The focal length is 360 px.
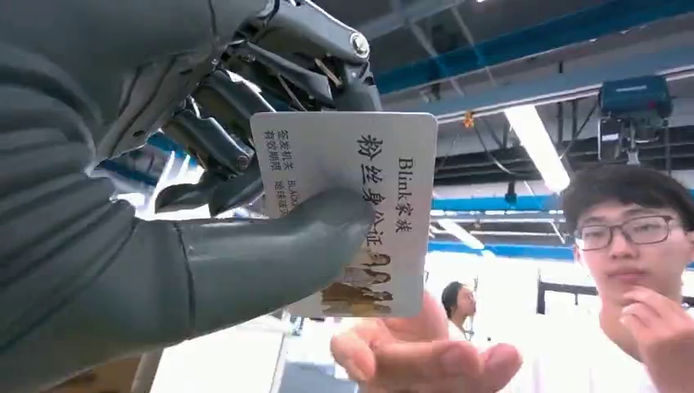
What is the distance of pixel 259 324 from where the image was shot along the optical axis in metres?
0.554

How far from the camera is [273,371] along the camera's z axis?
60.1cm

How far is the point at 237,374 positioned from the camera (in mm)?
553

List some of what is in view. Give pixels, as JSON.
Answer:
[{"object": "card", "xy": [401, 246]}]
